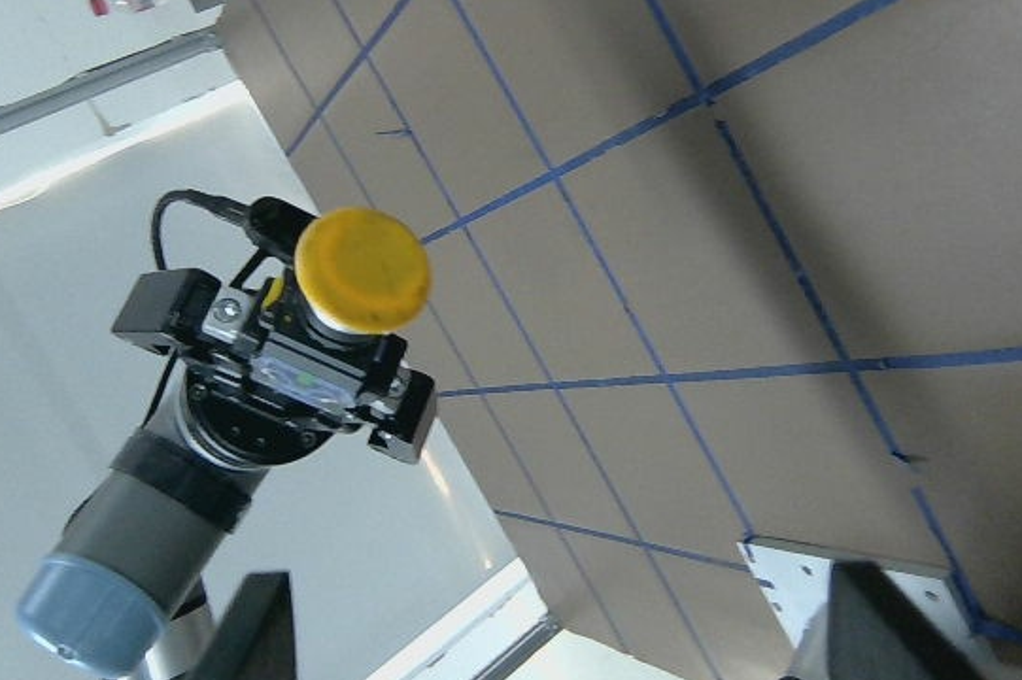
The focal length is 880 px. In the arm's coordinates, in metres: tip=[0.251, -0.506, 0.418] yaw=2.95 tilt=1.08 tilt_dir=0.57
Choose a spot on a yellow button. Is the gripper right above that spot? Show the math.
Yellow button: pixel (359, 261)
Going straight down, the gripper lands: right of the picture
Error right in the picture ≈ -0.129 m
Error up in the picture ≈ -0.033 m
Picture right, in the arm's axes = (cos(yaw), sin(yaw)) = (cos(2.95), sin(2.95)) = (-0.982, 0.190)
Picture up, in the arm's axes = (-sin(yaw), cos(yaw)) = (-0.190, -0.982)
Move = error right × picture right + error up × picture up = -0.129 × (-0.982, 0.190) + (-0.033) × (-0.190, -0.982) = (0.133, 0.008) m
Target = tip + move = (0.251, -0.506) + (0.133, 0.008) = (0.384, -0.498) m
Length of the move = √(0.133² + 0.008²) = 0.133 m
Lined up (within 0.02 m)? 0.133 ≥ 0.02, so no
